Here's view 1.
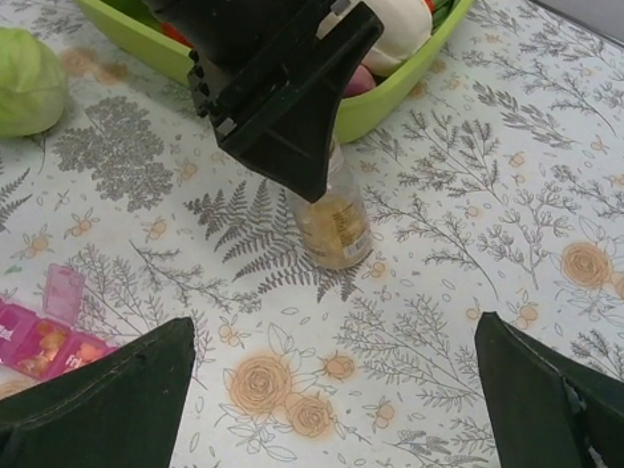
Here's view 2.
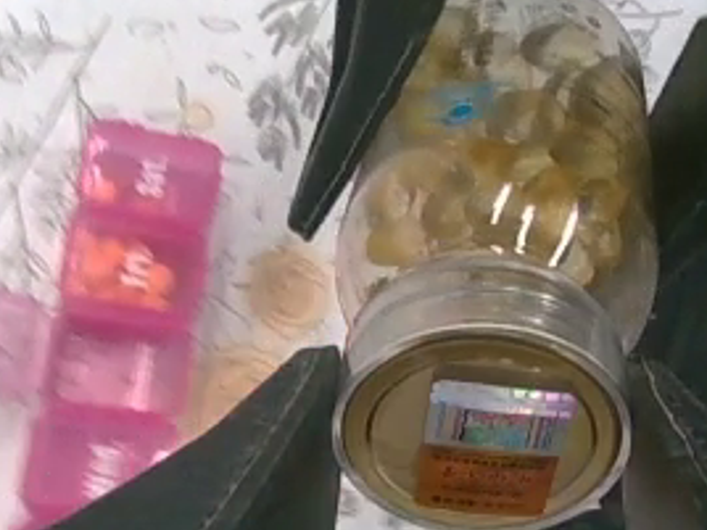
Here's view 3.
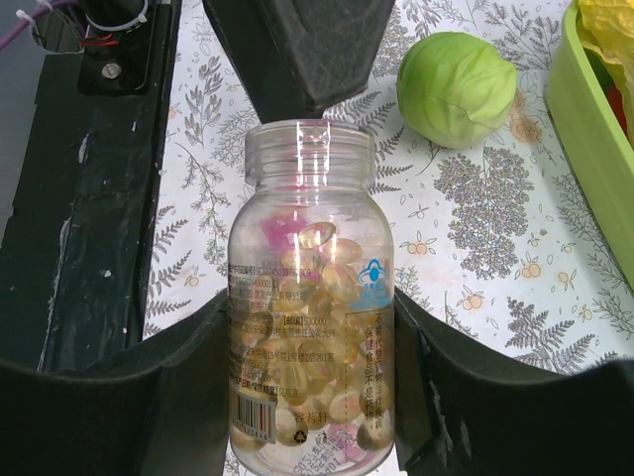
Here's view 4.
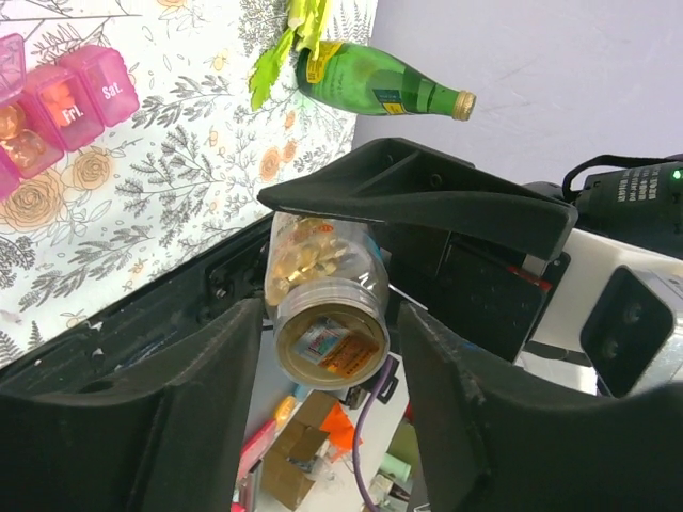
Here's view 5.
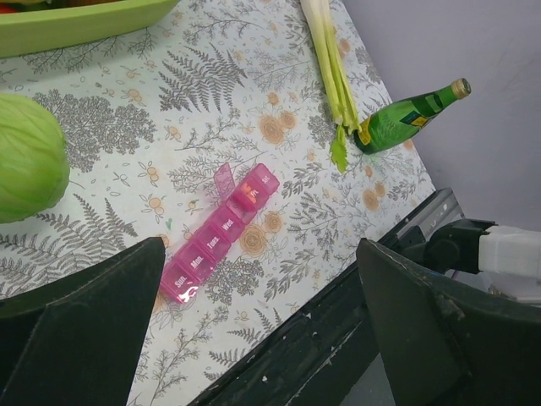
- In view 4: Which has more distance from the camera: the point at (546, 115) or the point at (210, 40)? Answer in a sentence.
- Measured from the camera, the farther of the point at (210, 40) and the point at (546, 115) is the point at (546, 115).
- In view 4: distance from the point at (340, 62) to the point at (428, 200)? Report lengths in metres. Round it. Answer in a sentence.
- The straight-line distance between the point at (340, 62) and the point at (428, 200) is 0.32 meters.
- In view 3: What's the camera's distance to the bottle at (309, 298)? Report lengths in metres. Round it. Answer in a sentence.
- The photo places the bottle at (309, 298) at a depth of 0.10 meters.
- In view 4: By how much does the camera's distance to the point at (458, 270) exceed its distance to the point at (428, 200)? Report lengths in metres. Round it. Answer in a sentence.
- Depth-wise, the point at (458, 270) exceeds the point at (428, 200) by 0.04 meters.
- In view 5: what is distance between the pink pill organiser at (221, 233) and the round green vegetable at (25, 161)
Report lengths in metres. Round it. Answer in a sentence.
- The estimated distance from the round green vegetable at (25, 161) to the pink pill organiser at (221, 233) is 0.20 meters.
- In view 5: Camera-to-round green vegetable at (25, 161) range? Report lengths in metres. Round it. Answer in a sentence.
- The scene depth at the round green vegetable at (25, 161) is 0.22 meters.
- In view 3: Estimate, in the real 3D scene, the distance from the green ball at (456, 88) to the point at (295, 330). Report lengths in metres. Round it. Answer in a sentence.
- The direct distance between the green ball at (456, 88) and the point at (295, 330) works out to 0.26 meters.
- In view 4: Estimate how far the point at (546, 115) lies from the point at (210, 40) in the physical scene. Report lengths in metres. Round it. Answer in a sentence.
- distance from the point at (210, 40) to the point at (546, 115) is roughly 0.46 meters
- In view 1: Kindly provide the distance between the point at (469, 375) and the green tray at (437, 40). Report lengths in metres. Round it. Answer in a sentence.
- A string stretched from the point at (469, 375) to the green tray at (437, 40) would measure 0.25 meters.
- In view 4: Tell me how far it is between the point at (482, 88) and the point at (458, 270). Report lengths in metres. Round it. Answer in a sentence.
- Measured in 3D, the distance from the point at (482, 88) to the point at (458, 270) is 0.48 meters.
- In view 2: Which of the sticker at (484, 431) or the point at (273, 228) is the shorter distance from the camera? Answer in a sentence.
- Of the two, the sticker at (484, 431) and the point at (273, 228), the one nearest the camera is the sticker at (484, 431).
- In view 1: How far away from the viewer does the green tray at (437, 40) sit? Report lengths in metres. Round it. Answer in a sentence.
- The green tray at (437, 40) appears at a camera distance of 0.40 meters.
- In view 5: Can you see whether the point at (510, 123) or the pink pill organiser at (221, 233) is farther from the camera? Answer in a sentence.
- Between the point at (510, 123) and the pink pill organiser at (221, 233), the greater distance from the camera belongs to the point at (510, 123).
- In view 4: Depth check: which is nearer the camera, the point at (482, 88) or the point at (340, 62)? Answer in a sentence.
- In the depth comparison of the point at (482, 88) and the point at (340, 62), the closer one is the point at (340, 62).
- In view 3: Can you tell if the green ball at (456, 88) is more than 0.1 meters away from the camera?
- yep
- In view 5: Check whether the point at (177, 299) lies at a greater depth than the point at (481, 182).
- nope
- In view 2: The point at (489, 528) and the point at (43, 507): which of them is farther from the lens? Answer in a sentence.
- Between the point at (43, 507) and the point at (489, 528), the one that lies farther from the camera is the point at (43, 507).
